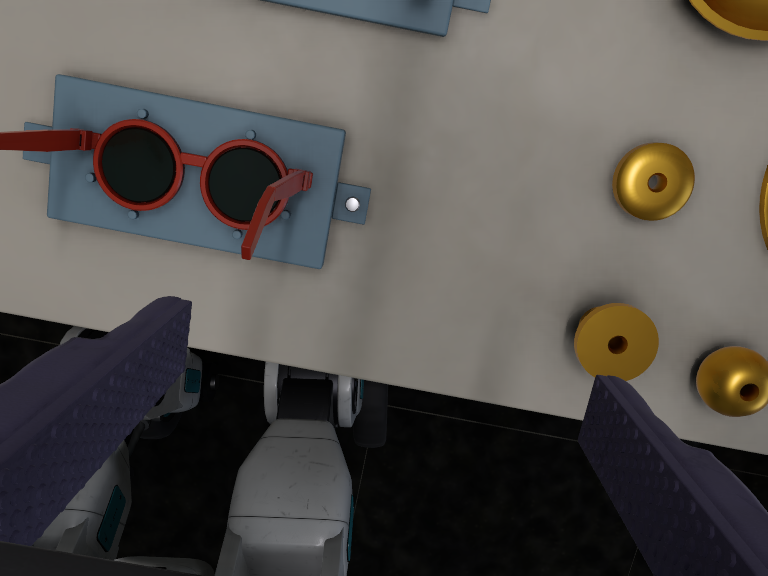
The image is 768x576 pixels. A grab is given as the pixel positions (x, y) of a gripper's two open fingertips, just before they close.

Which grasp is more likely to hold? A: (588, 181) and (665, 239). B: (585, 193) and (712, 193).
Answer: B

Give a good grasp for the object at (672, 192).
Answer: [[633, 234], [667, 125]]

